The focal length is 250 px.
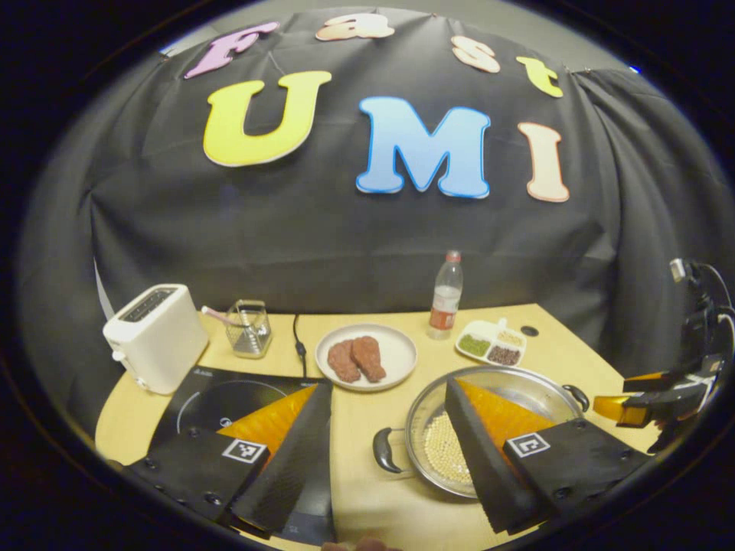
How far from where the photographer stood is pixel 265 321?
522 mm

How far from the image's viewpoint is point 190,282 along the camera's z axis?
584mm

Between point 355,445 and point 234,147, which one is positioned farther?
point 234,147

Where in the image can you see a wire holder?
(247,329)

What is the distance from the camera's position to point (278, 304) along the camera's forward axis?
2.131 ft

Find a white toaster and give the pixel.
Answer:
(153, 333)

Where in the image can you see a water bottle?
(445, 295)

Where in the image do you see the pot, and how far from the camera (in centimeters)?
[425, 419], 29.6 centimeters

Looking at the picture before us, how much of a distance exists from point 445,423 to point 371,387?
0.485 ft

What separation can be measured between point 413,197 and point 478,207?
7.25 inches

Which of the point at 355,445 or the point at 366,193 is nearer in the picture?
the point at 355,445

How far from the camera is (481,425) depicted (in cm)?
8.3

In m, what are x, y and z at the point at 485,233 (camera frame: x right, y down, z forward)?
(0.321, -0.132, 0.608)

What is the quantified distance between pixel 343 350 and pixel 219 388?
27.2 cm

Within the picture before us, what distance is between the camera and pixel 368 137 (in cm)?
49.8

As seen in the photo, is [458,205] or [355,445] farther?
[458,205]

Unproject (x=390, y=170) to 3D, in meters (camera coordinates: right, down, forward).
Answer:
(0.052, -0.287, 0.536)

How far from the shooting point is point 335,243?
0.60m

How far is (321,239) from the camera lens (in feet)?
1.93

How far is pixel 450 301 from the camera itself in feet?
1.65

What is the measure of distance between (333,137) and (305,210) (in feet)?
0.70

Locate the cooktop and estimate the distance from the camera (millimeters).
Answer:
(222,398), 298 millimeters
